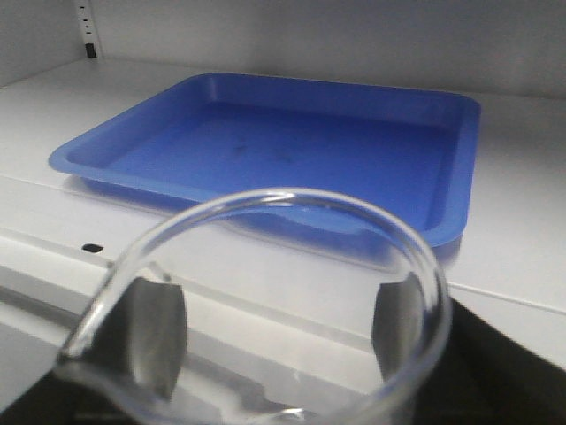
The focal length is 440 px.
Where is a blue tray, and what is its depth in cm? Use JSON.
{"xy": [217, 135], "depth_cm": 45.9}
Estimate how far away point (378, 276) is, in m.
0.25
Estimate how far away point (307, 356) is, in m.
0.22
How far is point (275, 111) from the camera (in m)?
0.51
